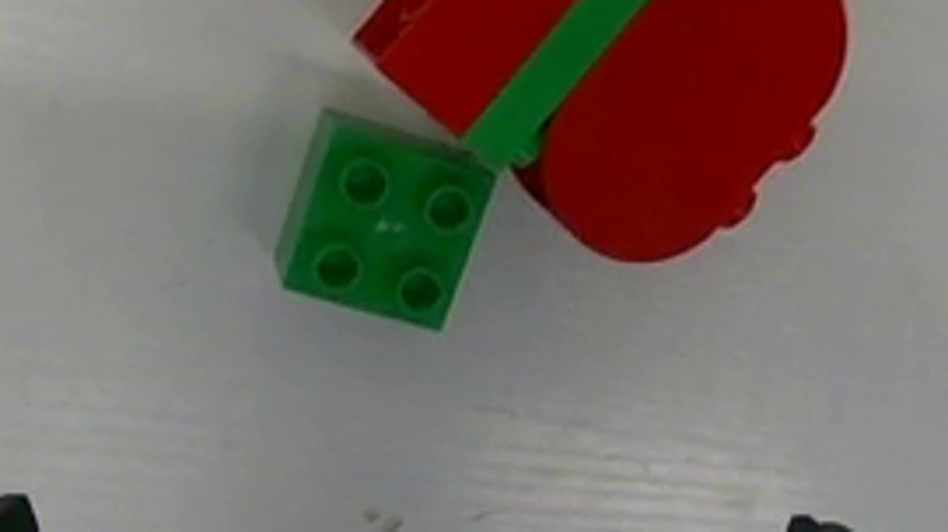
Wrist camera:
Ranking the objects by how close they appear to the image's bottom edge, closest first, does the rounded red brick near (694, 113) rank above the small green brick near (386, 218)?
no
If the image is covered over from the bottom upward, is the rounded red brick near (694, 113) hidden before the small green brick near (386, 218)?
no
Splitting the picture with one vertical line so the small green brick near (386, 218) and the rounded red brick near (694, 113) land on different sides, which side gets the small green brick near (386, 218): left or right?
left
If the rounded red brick near (694, 113) and the small green brick near (386, 218) traded places, would the rounded red brick near (694, 113) then be on the right or left of the small green brick near (386, 218) in the photo?
left
